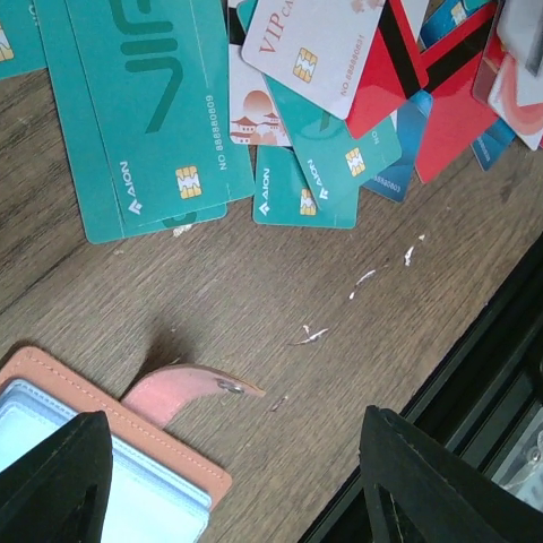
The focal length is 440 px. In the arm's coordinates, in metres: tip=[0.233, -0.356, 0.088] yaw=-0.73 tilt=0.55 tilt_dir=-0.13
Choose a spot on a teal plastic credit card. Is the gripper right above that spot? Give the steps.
Teal plastic credit card: pixel (153, 57)
Going straight down, the gripper lands at: (139, 344)
Offset right in the image ≈ 0.007 m
Offset up in the image ≈ 0.102 m
Image right, in the arm's axes = (cos(yaw), sin(yaw)) = (cos(-0.73), sin(-0.73)) = (0.745, -0.667)
Image up, in the arm's axes = (-sin(yaw), cos(yaw)) = (0.667, 0.745)
Move = offset right × image right + offset up × image up = 0.007 × (0.745, -0.667) + 0.102 × (0.667, 0.745) = (0.073, 0.071) m
New position = tip + move = (0.233, -0.356) + (0.073, 0.071) = (0.306, -0.285) m
Length of the move = √(0.073² + 0.071²) = 0.102 m
Lined up (within 0.02 m)? 0.102 ≥ 0.02, so no
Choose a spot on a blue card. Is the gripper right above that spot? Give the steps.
Blue card: pixel (391, 183)
Going straight down, the gripper lands at: (139, 344)
Offset right in the image ≈ 0.122 m
Offset up in the image ≈ 0.061 m
Image right, in the arm's axes = (cos(yaw), sin(yaw)) = (cos(-0.73), sin(-0.73)) = (0.745, -0.667)
Image up, in the arm's axes = (-sin(yaw), cos(yaw)) = (0.667, 0.745)
Move = offset right × image right + offset up × image up = 0.122 × (0.745, -0.667) + 0.061 × (0.667, 0.745) = (0.132, -0.036) m
New position = tip + move = (0.233, -0.356) + (0.132, -0.036) = (0.365, -0.392) m
Length of the move = √(0.132² + (-0.036)²) = 0.137 m
Lined up (within 0.02 m)? 0.137 ≥ 0.02, so no
